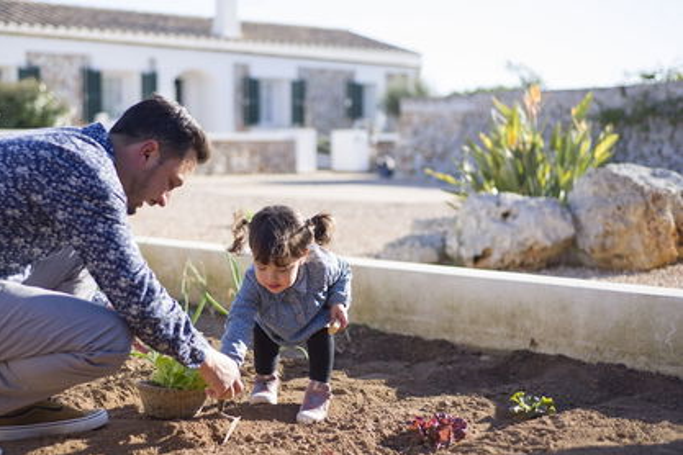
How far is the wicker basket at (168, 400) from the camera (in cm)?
303.7
